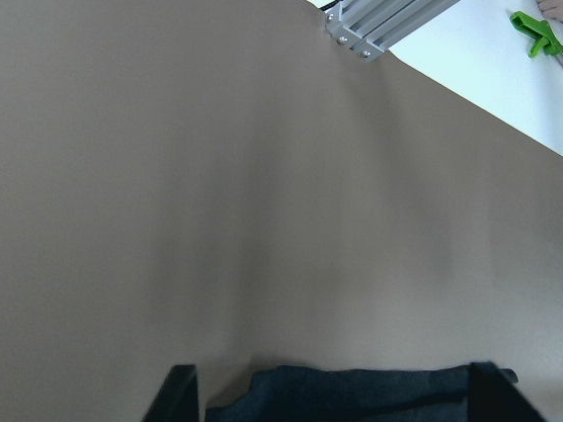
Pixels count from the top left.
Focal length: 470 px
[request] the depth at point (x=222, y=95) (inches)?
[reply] That's 15.2 in.
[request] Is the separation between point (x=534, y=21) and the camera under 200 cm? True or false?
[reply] true
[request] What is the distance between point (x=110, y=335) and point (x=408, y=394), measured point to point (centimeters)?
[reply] I'd say 26.3 cm.
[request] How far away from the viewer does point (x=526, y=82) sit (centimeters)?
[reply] Depth: 86.1 cm.
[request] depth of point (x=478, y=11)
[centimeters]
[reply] 82.1 cm.
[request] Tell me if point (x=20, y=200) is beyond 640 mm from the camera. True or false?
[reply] false
